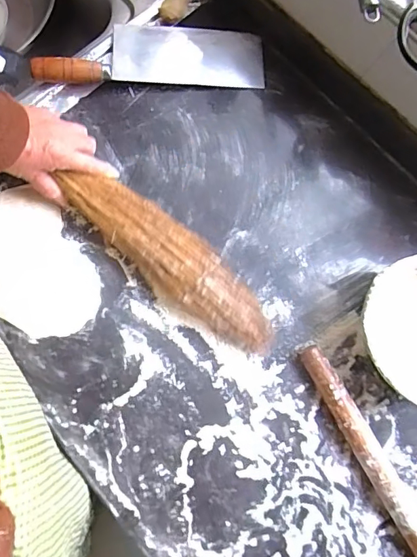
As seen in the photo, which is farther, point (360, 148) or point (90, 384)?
point (360, 148)

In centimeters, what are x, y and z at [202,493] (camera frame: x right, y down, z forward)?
(-1.3, 21.7, 53.4)

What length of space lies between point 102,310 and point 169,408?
0.424 ft

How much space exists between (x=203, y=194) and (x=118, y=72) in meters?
0.195

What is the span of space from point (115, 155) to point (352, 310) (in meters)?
0.338

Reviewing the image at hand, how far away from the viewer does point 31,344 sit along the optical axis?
518 millimetres

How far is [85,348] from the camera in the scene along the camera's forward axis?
0.530 meters

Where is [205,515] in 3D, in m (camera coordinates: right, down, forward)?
(-0.010, 0.237, 0.533)

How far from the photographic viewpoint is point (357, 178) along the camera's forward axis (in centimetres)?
61.3

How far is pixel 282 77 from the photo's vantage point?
2.020 feet

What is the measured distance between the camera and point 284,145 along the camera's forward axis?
0.606 metres

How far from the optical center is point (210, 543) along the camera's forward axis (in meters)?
0.530

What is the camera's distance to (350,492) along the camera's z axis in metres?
0.563

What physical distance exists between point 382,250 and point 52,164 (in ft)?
1.335

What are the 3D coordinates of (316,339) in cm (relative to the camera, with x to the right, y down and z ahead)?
(11.6, 6.1, 57.6)

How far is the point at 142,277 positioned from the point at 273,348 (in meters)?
0.169

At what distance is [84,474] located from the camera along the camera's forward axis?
0.513 m

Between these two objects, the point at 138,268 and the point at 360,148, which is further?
the point at 360,148

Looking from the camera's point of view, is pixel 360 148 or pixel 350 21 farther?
pixel 360 148

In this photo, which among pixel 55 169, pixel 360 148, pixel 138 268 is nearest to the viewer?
pixel 55 169

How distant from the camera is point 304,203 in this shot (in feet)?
1.962

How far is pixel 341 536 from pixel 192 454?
0.550 feet

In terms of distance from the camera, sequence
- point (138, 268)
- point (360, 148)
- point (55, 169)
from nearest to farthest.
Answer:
point (55, 169) < point (138, 268) < point (360, 148)
